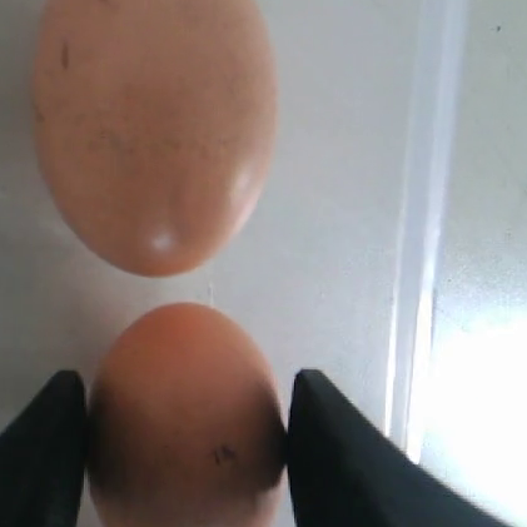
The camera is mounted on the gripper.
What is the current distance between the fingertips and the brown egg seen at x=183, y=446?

Approx. 0.7 inches

